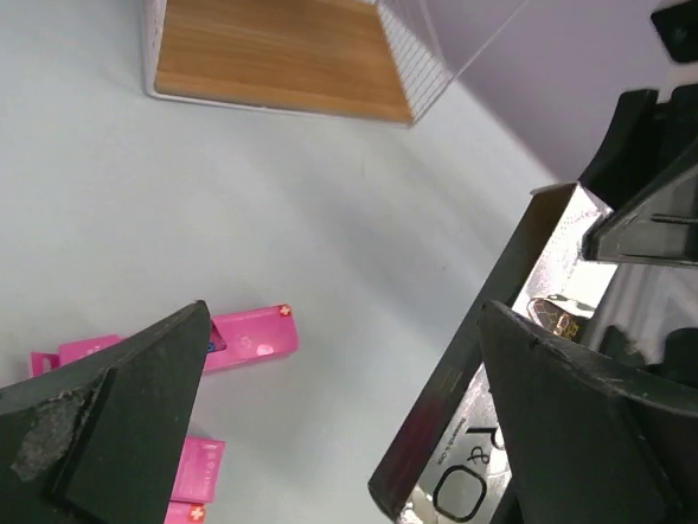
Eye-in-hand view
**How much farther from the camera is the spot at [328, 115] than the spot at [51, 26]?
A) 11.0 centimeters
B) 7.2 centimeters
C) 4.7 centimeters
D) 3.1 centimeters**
A) 11.0 centimeters

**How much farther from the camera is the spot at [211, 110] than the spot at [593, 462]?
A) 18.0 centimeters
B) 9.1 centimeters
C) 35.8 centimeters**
C) 35.8 centimeters

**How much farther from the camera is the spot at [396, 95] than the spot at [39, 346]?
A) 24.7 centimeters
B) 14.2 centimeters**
A) 24.7 centimeters

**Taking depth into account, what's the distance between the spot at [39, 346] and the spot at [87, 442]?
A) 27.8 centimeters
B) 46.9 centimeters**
A) 27.8 centimeters

